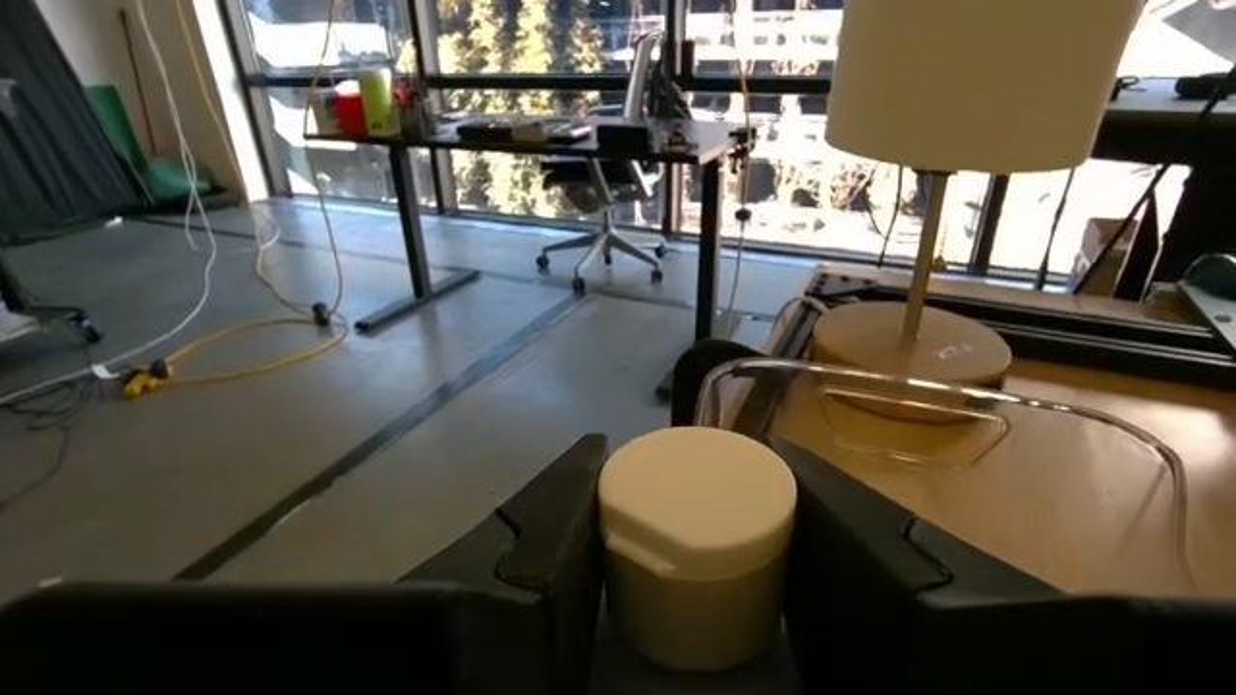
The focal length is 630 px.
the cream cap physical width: 2.5 cm
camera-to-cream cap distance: 7.7 cm
